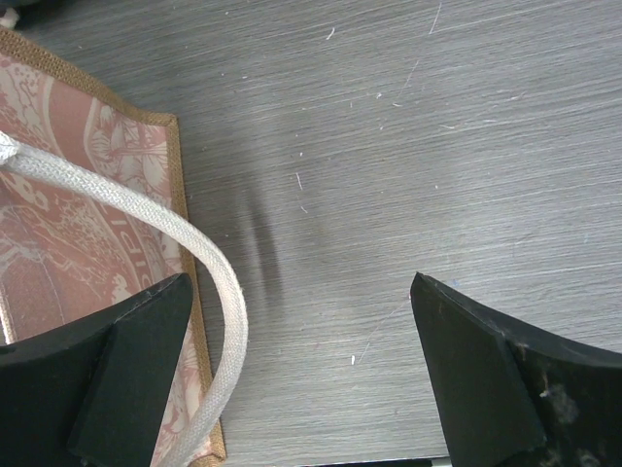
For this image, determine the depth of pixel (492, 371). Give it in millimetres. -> Around 86 millimetres.
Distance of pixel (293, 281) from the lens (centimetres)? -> Somewhere near 35.5 centimetres.
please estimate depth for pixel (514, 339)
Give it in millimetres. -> Roughly 83 millimetres from the viewpoint.
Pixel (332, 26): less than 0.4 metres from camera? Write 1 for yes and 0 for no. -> 1
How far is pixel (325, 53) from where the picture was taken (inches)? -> 13.6 inches from the camera.
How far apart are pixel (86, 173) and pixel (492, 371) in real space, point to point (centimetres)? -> About 16.2 centimetres.
